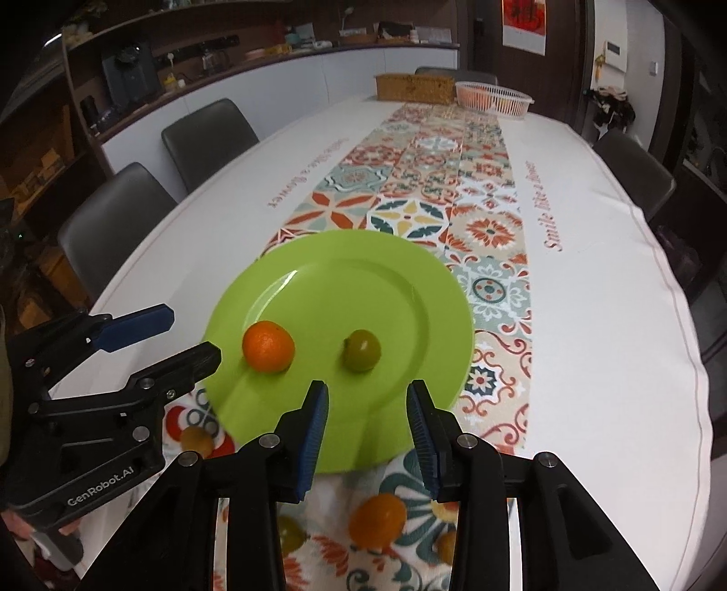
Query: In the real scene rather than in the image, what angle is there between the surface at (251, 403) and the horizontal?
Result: around 21°
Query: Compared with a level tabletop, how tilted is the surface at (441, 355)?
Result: around 16°
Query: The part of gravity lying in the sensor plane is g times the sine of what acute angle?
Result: around 40°
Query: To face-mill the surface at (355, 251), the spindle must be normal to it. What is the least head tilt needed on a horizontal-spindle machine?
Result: around 71°
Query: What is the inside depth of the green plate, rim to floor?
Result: around 16 mm
